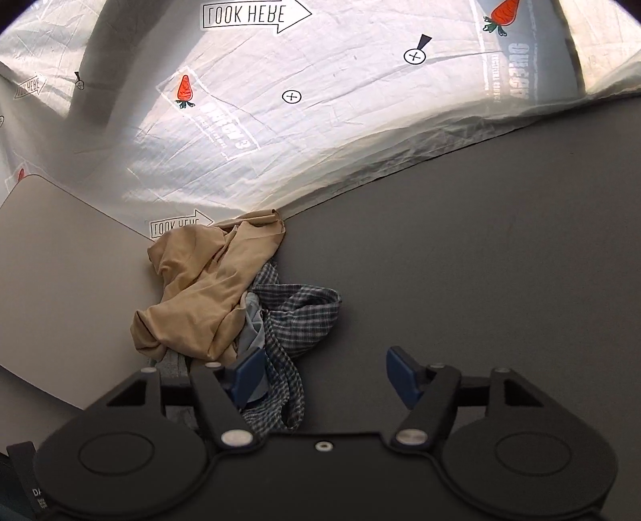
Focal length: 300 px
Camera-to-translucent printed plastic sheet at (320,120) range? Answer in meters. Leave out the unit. 0.43
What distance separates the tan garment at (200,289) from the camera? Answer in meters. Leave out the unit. 0.44
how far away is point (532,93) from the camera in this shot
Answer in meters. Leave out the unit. 0.28
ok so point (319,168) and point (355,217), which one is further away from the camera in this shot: point (319,168)
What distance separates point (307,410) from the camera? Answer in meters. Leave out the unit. 0.32
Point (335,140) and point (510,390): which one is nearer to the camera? point (510,390)
